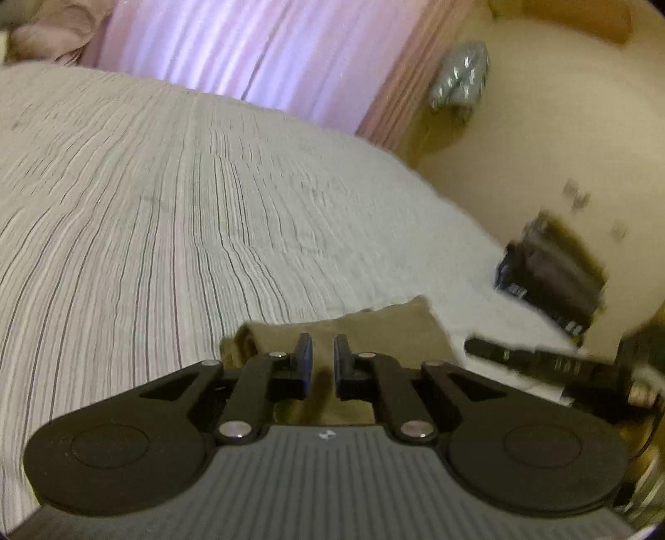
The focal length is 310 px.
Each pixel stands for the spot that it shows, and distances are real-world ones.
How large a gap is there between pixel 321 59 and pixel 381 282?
1.615 m

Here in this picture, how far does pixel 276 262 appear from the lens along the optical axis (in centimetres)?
36.3

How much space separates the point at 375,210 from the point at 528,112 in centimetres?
168.0

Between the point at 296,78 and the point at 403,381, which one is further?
the point at 296,78

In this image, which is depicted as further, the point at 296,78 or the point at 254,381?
the point at 296,78

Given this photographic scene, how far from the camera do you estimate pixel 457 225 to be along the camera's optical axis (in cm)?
92.9

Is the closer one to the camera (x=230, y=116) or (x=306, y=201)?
(x=306, y=201)

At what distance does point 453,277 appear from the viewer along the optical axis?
58.1 cm

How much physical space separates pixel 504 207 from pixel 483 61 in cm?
101.5

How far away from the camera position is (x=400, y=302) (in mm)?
413

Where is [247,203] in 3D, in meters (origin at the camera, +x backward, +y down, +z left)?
(-0.450, -0.097, 0.118)

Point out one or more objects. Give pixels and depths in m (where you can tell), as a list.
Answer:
- striped bed (166,232): 0.313 m
- folded olive-brown garment (386,332)

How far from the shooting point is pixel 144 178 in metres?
0.378

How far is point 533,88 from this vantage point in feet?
4.742

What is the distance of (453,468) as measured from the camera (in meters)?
0.049

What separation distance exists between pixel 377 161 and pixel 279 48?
942mm

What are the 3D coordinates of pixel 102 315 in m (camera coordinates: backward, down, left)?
(-0.186, 0.035, 0.164)

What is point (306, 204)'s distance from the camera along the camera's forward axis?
0.544m
